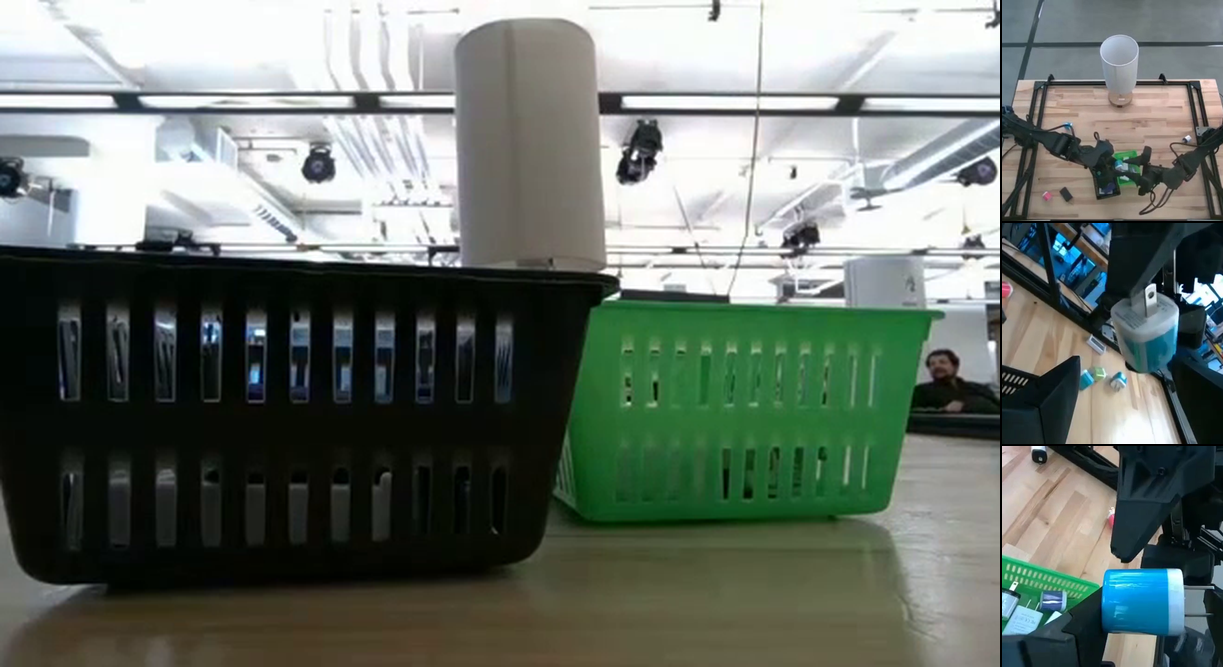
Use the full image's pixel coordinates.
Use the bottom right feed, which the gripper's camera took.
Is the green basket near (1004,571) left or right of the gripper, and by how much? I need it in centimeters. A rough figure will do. 20 centimeters to the left
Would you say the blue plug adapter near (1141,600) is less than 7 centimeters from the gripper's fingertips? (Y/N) Y
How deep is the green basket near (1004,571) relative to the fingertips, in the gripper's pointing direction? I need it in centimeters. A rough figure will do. 16 centimeters
